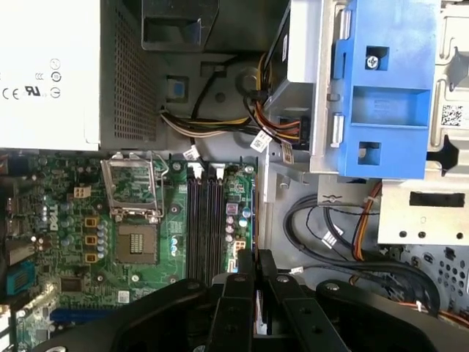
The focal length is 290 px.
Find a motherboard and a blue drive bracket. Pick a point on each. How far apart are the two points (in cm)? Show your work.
Motherboard: pixel (105, 231), depth ≈ 29.0 cm
Blue drive bracket: pixel (385, 60), depth ≈ 13.3 cm
Gap in the image plane ≈ 22.7 cm
Depth gap = 29.0 − 13.3 = 15.7 cm
Total distance = √(gap in the image plane² + depth gap²) = √(22.7² + 15.7²) = 27.6 cm
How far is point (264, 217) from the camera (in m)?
0.31
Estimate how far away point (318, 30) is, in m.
0.14
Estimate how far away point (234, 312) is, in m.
0.09
